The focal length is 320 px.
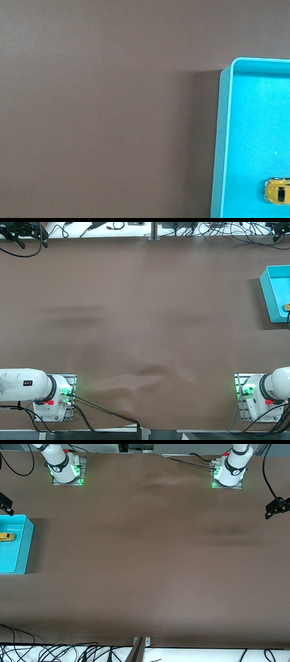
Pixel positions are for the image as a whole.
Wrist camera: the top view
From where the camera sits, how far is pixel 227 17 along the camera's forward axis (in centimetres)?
57.2

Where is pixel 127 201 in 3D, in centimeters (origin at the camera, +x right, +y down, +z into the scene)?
(-3.3, 17.2, 58.5)

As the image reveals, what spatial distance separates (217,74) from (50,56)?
30.6cm

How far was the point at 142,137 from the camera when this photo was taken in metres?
0.580

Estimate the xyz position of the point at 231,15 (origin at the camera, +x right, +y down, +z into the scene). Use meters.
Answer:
(0.156, -0.169, 0.572)

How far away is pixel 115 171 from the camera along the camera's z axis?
582mm

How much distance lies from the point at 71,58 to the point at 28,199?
10.84 inches

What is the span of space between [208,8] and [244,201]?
36.0cm

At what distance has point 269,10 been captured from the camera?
22.56 inches

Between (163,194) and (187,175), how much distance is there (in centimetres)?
5.7

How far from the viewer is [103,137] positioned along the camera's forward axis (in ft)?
1.899

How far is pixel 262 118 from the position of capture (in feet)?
1.908

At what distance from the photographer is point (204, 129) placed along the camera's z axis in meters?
0.581

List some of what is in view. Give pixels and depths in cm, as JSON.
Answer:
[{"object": "bin", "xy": [223, 144], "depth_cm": 49.2}]

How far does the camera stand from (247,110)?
0.580 meters
